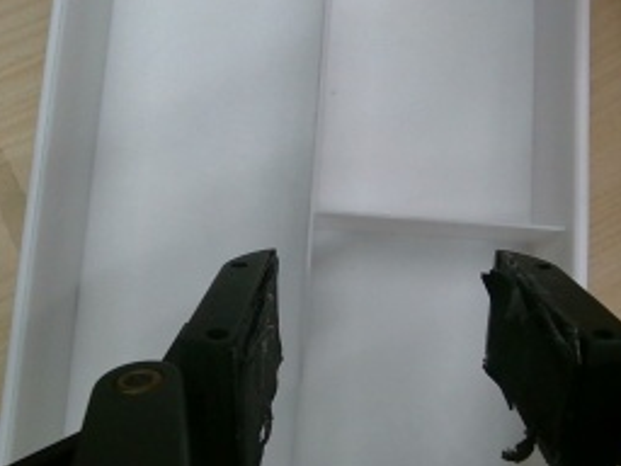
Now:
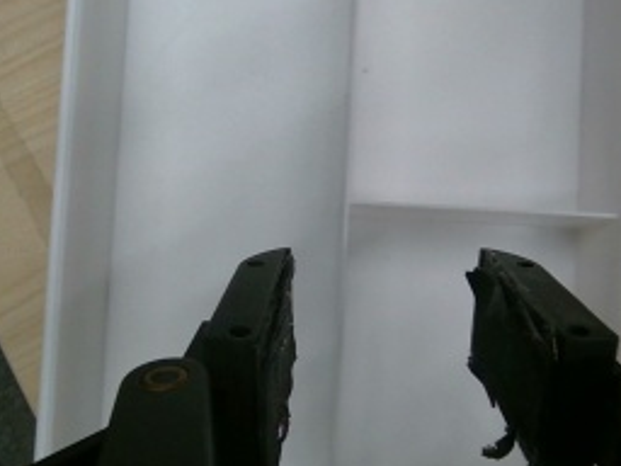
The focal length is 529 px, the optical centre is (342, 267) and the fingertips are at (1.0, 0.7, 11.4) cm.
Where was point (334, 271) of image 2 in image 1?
[300, 279]
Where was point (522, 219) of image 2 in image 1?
[480, 232]
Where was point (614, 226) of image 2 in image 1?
[562, 239]
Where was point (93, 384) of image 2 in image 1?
[58, 395]
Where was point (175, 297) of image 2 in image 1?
[144, 310]
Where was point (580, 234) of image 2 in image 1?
[533, 247]
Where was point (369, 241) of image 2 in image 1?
[334, 251]
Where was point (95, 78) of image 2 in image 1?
[74, 92]
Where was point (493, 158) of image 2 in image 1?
[452, 175]
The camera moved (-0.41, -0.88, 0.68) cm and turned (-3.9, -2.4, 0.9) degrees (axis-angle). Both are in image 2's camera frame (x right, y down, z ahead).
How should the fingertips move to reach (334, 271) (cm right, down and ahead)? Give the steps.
Match in image 1: (300, 279)
Lens distortion: small
With the camera's turn undone = (300, 279) rotated by (3.9, 2.4, -0.9) degrees = (322, 243)
Shift in y = 243 − 271 = -28 px
Pixels from centre = 243 − 267 = -24 px
Depth = (focal length × move down − pixels from centre × move ahead) / shift = (529 × (-0.88) − (-24) × 0.68) / (-28) = (-465.52 − (-16.32)) / (-28) = -449.2 / (-28) = 16.0 cm
Right of the camera = (x − centre x) × depth / focal length = (334 − 342) × 16.0 / 529 = -0.2 cm
Down from the camera = (y − centre y) × depth / focal length = (271 − 267) × 16.0 / 529 = 0.1 cm
Offset = (right, down, depth) − fingertips = (-0.2, 0.1, 16.0) − (1.0, 0.7, 11.4) = (-1.2, -0.6, 4.6) cm
Between the fingers? no
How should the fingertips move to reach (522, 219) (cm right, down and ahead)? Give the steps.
Match in image 1: (480, 232)
Lens distortion: small
With the camera's turn undone = (480, 232) rotated by (3.9, 2.4, -0.9) degrees = (504, 193)
Shift in y = 193 − 219 = -26 px
Pixels from centre = 193 − 267 = -74 px
Depth = (focal length × move down − pixels from centre × move ahead) / shift = (529 × (-0.88) − (-74) × 0.68) / (-26) = (-465.52 − (-50.32)) / (-26) = -415.2 / (-26) = 16.0 cm
Right of the camera = (x − centre x) × depth / focal length = (522 − 342) × 16.0 / 529 = 5.4 cm
Down from the camera = (y − centre y) × depth / focal length = (219 − 267) × 16.0 / 529 = -1.5 cm
Offset = (right, down, depth) − fingertips = (5.4, -1.5, 16.0) − (1.0, 0.7, 11.4) = (4.4, -2.2, 4.6) cm
Between the fingers? no
